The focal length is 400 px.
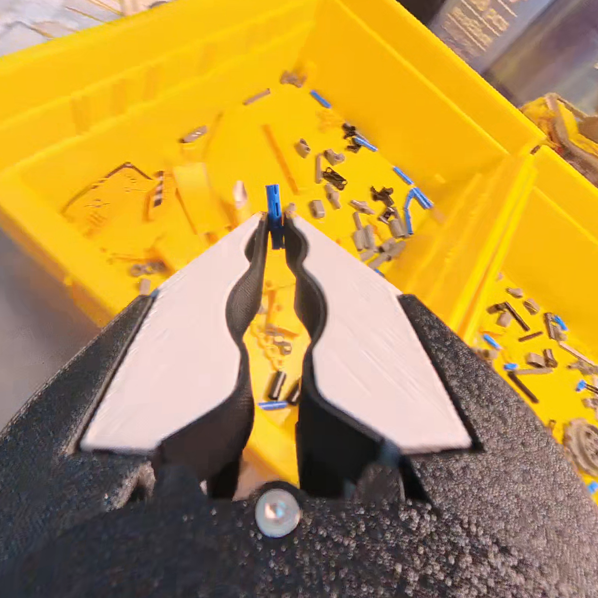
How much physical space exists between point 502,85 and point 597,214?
0.119 m

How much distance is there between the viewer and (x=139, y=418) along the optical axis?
2.72 inches

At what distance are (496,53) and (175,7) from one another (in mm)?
231

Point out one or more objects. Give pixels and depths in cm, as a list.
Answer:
- small blue pin (273, 205): 13.8 cm
- yellow bin (137, 90): 20.5 cm

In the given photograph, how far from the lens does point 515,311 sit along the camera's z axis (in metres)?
0.352

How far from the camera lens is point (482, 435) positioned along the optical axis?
69mm

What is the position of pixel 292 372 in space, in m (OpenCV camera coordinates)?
(-0.005, 0.044, 0.252)

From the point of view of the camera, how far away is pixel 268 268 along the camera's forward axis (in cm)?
25.4

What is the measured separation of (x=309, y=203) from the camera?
0.991 feet

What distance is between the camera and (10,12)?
24.1 cm

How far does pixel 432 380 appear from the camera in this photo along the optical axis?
78mm

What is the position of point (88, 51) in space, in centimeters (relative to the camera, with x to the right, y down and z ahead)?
(-9.5, -11.1, 16.3)

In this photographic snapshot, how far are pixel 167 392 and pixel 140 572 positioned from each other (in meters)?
0.029

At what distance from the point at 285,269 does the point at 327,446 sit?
18.8cm

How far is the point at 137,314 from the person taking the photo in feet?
0.290
